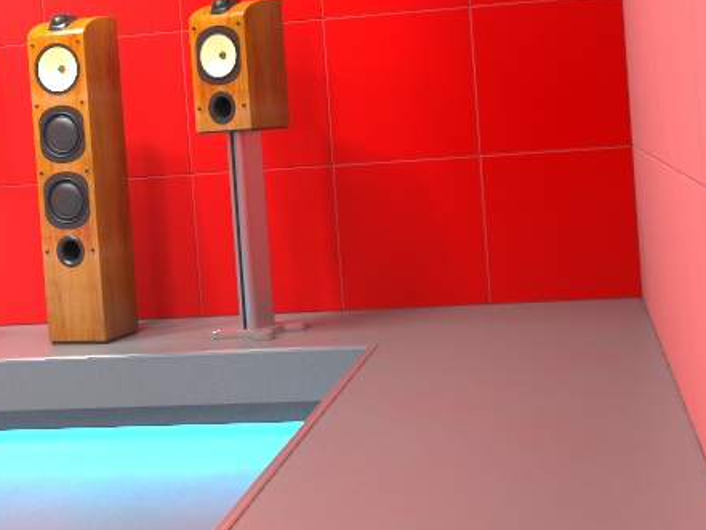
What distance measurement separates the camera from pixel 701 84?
213 cm

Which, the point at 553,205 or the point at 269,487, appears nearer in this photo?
the point at 269,487

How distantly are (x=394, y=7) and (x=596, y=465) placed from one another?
2.50 meters

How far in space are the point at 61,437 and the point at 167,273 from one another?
85 centimetres

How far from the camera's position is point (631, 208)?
4.71 meters

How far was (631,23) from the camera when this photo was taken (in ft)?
13.7

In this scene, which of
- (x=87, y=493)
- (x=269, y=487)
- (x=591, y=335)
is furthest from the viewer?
(x=591, y=335)

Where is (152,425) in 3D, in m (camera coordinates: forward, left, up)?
(4.41, 0.62, -0.49)

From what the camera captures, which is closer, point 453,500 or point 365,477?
point 453,500

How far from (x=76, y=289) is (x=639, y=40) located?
6.23 feet

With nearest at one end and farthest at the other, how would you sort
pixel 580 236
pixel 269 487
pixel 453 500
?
pixel 453 500, pixel 269 487, pixel 580 236

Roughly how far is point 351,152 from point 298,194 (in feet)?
0.76

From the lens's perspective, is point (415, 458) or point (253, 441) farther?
point (253, 441)

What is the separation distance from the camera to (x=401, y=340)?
416 cm

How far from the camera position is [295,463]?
2736 mm

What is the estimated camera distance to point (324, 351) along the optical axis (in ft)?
13.5

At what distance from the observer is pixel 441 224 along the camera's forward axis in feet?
15.8

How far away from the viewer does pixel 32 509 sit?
138 inches

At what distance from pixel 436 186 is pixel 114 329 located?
46.2 inches

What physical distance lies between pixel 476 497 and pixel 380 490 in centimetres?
18

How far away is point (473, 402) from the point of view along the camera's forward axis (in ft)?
10.5

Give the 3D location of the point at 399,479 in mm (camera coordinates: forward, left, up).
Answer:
(2569, -81, -379)

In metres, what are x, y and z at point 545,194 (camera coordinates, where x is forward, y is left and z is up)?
(4.74, -0.64, 0.24)
